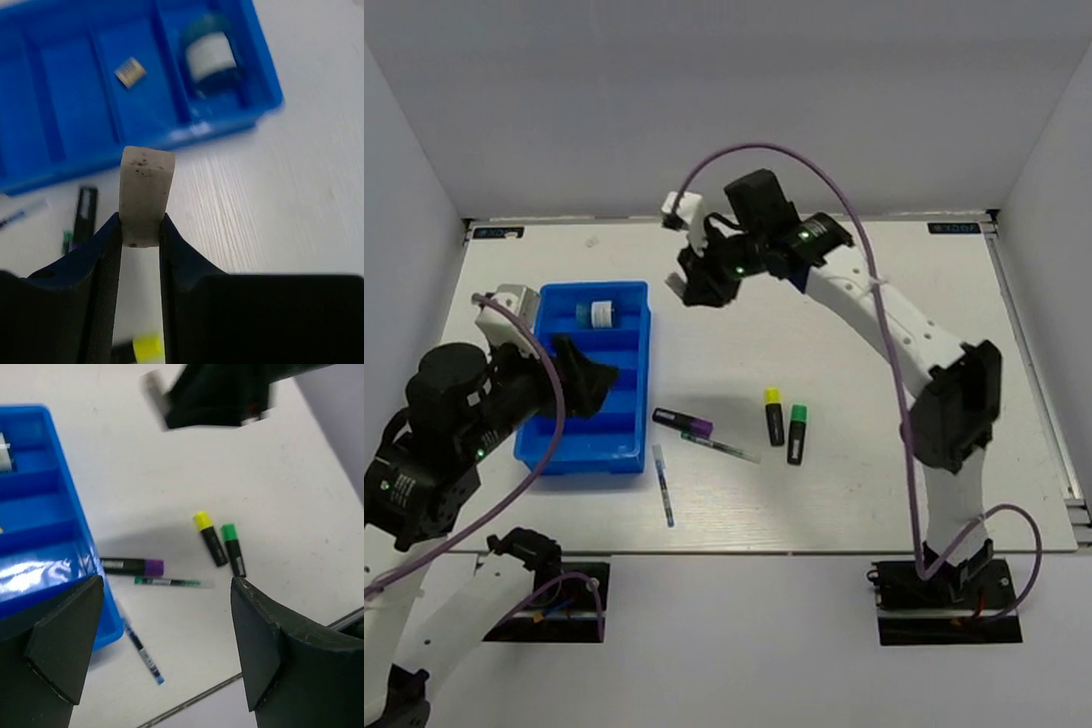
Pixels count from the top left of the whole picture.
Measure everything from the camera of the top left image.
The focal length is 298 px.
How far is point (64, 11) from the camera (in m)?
0.34
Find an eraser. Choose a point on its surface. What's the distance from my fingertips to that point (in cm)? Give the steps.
Where the fingertips would meet: pixel (141, 219), depth ≈ 14.9 cm
Eraser: pixel (146, 186), depth ≈ 11.7 cm
Ahead = object depth - fingertip depth = 11.7 - 14.9 = -3.2 cm
Right of the fingertips ≈ 0.3 cm
Down from the fingertips ≈ -1.7 cm
Total distance = sqrt(ahead^2 + right^2 + down^2) = sqrt((-3.2)^2 + 0.3^2 + (-1.7)^2) = 3.6 cm
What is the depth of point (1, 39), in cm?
35.8
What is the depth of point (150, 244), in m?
0.15
